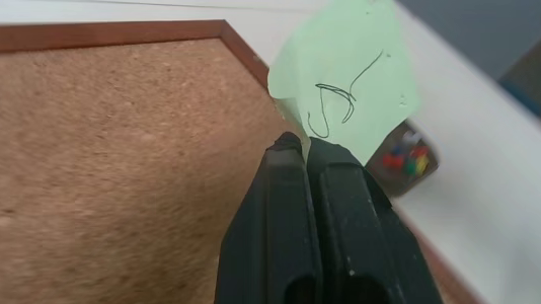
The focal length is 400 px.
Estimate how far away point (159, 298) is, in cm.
13.2
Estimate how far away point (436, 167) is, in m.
0.288
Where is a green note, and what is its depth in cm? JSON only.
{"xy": [340, 80], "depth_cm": 12.4}
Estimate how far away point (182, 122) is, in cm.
19.7
